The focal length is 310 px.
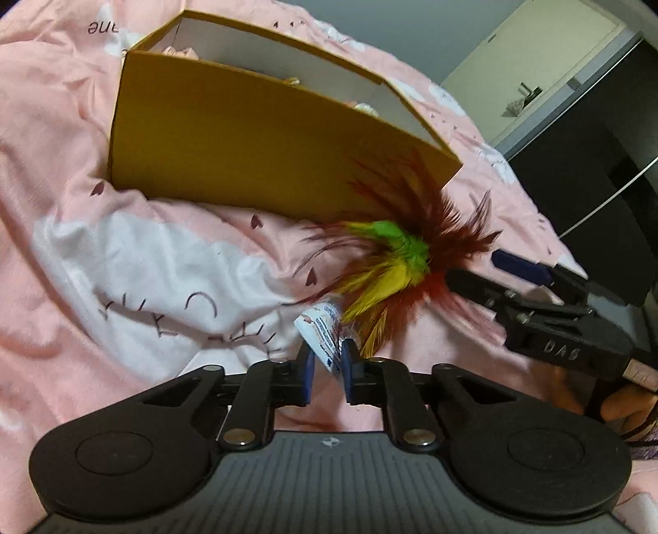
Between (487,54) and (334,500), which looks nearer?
(334,500)

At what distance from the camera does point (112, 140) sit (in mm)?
153

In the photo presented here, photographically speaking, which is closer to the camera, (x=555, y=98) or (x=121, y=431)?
(x=121, y=431)

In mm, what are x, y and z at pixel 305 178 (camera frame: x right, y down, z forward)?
(-19, -75, 233)

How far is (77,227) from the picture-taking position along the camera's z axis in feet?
0.419

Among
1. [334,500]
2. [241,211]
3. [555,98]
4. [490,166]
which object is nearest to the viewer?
[334,500]

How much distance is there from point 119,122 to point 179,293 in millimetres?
122

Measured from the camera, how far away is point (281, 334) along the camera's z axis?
207 millimetres

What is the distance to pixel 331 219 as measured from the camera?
0.910 feet

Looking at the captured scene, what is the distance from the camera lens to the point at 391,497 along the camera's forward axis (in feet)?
0.139

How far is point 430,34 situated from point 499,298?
2534 millimetres

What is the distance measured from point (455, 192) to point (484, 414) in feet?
1.338

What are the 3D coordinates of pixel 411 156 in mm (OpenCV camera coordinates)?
(68, -99, 237)

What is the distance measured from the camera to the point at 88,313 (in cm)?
12.8

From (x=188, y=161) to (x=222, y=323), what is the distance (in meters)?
0.115

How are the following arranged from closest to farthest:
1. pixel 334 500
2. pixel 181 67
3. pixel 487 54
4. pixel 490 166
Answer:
pixel 334 500 < pixel 181 67 < pixel 490 166 < pixel 487 54

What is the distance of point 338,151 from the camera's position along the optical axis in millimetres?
218

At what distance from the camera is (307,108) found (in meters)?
0.183

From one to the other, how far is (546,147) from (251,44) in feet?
7.038

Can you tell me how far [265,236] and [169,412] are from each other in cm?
18.0

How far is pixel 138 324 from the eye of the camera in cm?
15.9

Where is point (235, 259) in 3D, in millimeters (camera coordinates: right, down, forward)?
(-66, -11, 207)

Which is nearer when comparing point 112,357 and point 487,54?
point 112,357
